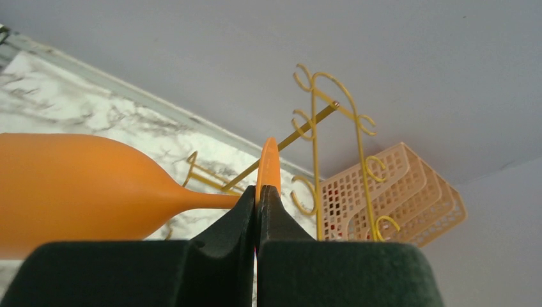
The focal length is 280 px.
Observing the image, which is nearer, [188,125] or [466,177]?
[188,125]

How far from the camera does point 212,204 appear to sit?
0.525 feet

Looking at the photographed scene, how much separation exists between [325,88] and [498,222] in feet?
2.278

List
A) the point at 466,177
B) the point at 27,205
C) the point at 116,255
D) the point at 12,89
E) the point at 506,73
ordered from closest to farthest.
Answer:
the point at 116,255
the point at 27,205
the point at 12,89
the point at 506,73
the point at 466,177

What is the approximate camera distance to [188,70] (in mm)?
536

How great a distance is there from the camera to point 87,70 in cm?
51.2

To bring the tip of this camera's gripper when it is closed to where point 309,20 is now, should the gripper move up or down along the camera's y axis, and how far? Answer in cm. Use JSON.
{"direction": "up", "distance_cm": 24.1}

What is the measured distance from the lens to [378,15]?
44.3 centimetres

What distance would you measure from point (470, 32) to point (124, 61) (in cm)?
61.9

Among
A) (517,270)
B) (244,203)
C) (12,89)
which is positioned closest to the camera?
(244,203)

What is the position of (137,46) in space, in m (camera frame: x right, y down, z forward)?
(-0.244, -0.198, 0.493)

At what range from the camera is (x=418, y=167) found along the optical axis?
680 millimetres

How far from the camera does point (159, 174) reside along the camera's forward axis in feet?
0.535

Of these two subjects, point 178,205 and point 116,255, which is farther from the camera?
point 178,205

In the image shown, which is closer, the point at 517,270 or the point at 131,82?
the point at 131,82

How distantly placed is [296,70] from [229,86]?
0.143 meters

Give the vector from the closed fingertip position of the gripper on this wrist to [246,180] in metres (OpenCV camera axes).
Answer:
(-0.057, 0.036, 0.503)

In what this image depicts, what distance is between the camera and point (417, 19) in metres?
0.446

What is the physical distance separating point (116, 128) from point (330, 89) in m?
0.419

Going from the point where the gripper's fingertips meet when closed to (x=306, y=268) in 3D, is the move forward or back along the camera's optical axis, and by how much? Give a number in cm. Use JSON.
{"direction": "back", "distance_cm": 11.8}

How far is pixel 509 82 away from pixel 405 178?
28.7 cm

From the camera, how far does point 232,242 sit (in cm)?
7.4

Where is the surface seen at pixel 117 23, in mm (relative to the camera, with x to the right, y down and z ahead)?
(-260, -223, 457)

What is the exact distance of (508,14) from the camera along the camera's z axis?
439mm

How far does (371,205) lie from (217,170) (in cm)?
41.4

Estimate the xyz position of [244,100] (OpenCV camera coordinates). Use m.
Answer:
(-0.063, -0.122, 0.604)

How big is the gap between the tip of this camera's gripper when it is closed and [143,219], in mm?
68
